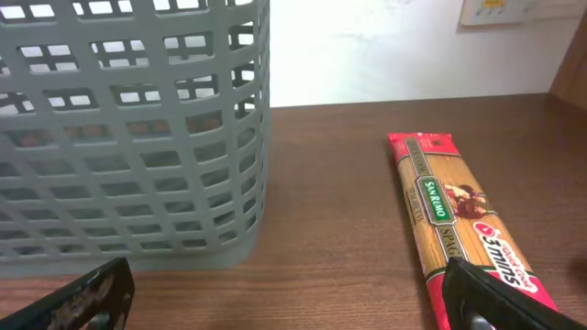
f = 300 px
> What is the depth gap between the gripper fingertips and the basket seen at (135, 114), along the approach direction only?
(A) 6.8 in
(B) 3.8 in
B
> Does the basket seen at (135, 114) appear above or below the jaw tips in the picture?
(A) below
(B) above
B
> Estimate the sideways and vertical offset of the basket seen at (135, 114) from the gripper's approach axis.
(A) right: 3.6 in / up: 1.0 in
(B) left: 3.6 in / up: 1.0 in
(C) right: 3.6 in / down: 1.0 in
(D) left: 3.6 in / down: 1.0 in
B
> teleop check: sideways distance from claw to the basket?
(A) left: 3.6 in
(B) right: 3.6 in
A
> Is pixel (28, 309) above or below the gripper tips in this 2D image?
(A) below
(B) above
A
